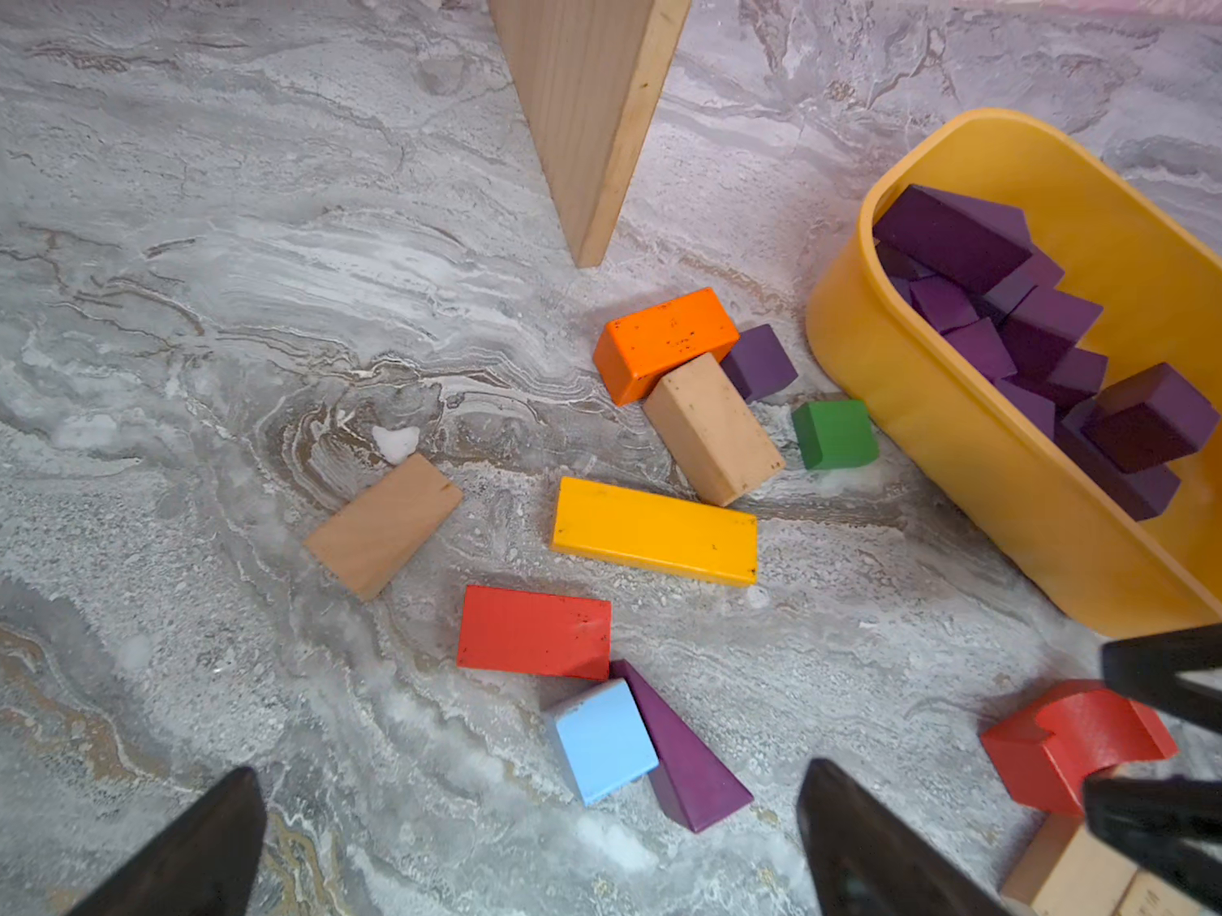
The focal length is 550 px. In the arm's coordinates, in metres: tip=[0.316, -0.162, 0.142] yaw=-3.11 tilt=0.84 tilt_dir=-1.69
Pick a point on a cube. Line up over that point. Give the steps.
Cube: pixel (760, 363)
Spot straight below the gripper: (482, 735)
Gap right in the picture ≈ 0.133 m
Gap up in the picture ≈ 0.159 m
Picture right, in the arm's axes = (cos(yaw), sin(yaw)) = (cos(-3.11), sin(-3.11)) = (-1.000, -0.032)
Picture up, in the arm's axes = (-sin(yaw), cos(yaw)) = (0.032, -1.000)
Move = gap right × picture right + gap up × picture up = 0.133 × (-1.000, -0.032) + 0.159 × (0.032, -1.000) = (-0.128, -0.163) m
Target = tip + move = (0.316, -0.162) + (-0.128, -0.163) = (0.188, -0.325) m
Length of the move = √((-0.128)² + (-0.163)²) = 0.207 m
Lined up before the move (within 0.02 m)? 0.207 ≥ 0.02, so no
